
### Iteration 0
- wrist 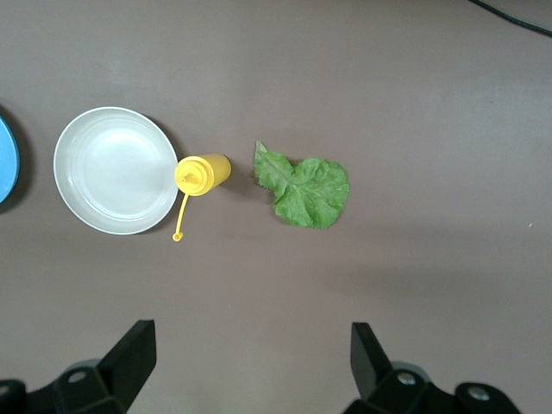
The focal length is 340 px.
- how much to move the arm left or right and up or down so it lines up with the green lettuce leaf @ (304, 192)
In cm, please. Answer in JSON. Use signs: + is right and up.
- {"right_cm": 5.5, "up_cm": 4.2}
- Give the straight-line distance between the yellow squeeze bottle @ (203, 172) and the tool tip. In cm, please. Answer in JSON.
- {"value_cm": 25.6}

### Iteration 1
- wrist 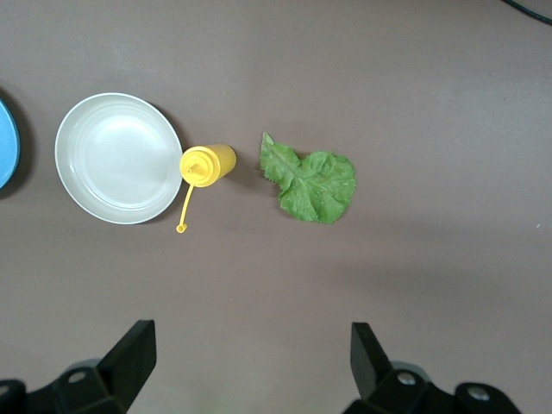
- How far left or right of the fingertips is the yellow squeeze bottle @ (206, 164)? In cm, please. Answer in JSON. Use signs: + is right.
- {"right_cm": -6.7}
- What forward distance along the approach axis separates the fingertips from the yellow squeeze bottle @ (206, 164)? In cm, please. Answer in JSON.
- {"value_cm": 22.2}
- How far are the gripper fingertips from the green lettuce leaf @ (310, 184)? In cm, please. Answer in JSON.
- {"value_cm": 37.0}
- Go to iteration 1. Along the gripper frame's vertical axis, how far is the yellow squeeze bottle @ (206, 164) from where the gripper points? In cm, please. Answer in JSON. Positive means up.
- {"up_cm": 8.4}

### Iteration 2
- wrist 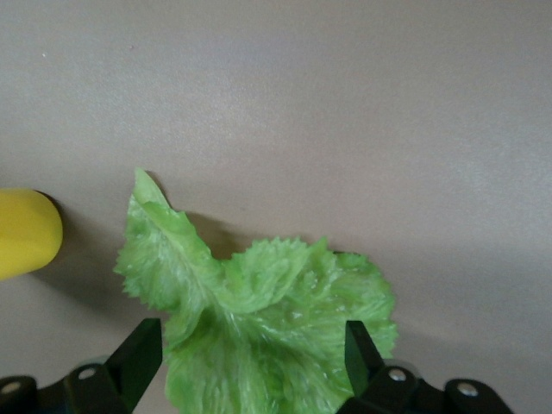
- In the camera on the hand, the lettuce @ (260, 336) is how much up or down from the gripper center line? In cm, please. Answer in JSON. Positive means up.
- {"up_cm": -0.7}
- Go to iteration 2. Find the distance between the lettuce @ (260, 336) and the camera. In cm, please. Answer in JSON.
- {"value_cm": 17.2}
